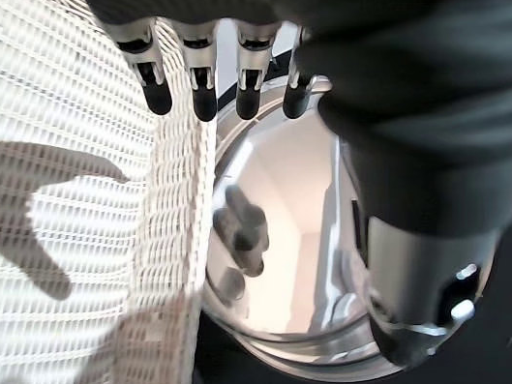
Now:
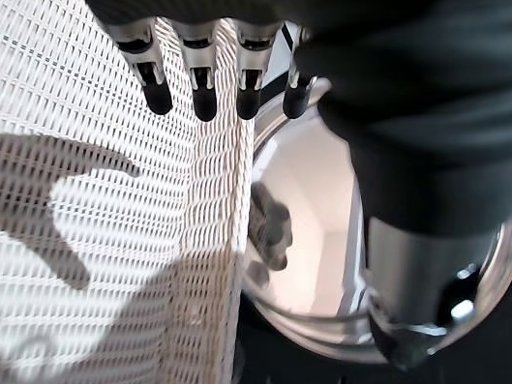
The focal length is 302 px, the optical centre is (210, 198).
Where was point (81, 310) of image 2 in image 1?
[9, 347]
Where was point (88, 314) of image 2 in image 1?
[18, 351]
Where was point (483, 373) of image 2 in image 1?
out of view
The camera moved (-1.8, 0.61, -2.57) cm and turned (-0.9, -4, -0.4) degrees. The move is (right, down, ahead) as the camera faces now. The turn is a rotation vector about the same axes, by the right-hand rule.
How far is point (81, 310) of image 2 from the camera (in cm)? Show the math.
In image 1: (9, 347)
Lens distortion: small
Without the rotation = (9, 347) rotated by (0.9, 4, 0.4) degrees = (38, 334)
Parallax in x = 38 − 81 = -43 px
Pixels from centre = 38 − 210 = -172 px
Depth = (focal length × move right − pixels from centre × move ahead) / parallax = (302 × (-1.8) − (-172) × (-2.57)) / (-43) = (-543.6 − 442.04) / (-43) = -985.64 / (-43) = 22.9 cm
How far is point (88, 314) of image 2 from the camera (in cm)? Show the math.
In image 1: (18, 351)
Lens distortion: small
Without the rotation = (18, 351) rotated by (0.9, 4, 0.4) degrees = (47, 338)
Parallax in x = 47 − 88 = -41 px
Pixels from centre = 47 − 210 = -163 px
Depth = (focal length × move right − pixels from centre × move ahead) / parallax = (302 × (-1.8) − (-163) × (-2.57)) / (-41) = (-543.6 − 418.91) / (-41) = -962.51 / (-41) = 23.5 cm
